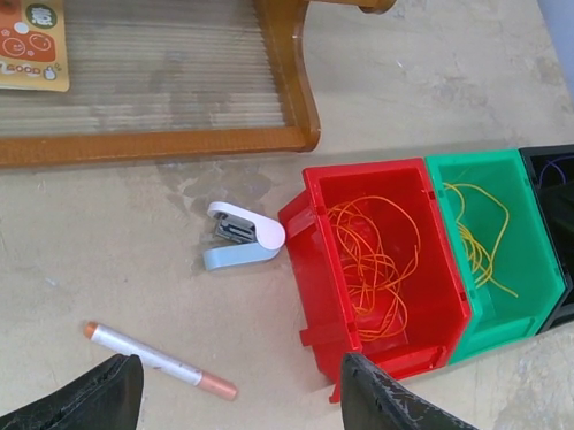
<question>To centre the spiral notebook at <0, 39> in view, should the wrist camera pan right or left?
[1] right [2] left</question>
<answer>[2]</answer>
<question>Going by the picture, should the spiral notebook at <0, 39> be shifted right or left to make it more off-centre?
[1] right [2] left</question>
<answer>[2]</answer>
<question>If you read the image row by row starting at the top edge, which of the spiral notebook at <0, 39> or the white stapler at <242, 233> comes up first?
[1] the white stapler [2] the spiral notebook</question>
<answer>[2]</answer>
